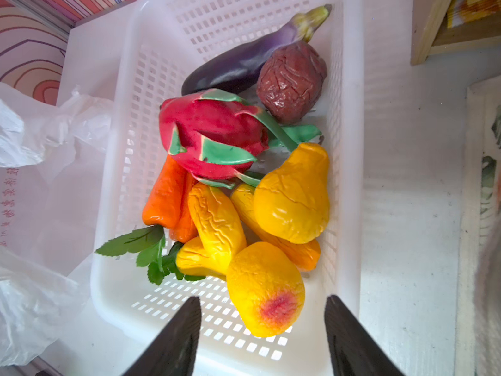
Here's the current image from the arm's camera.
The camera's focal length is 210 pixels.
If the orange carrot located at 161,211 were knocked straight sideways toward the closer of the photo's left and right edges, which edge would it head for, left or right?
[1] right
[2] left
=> [2] left
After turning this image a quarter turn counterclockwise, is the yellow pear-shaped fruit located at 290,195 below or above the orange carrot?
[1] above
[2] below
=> [1] above
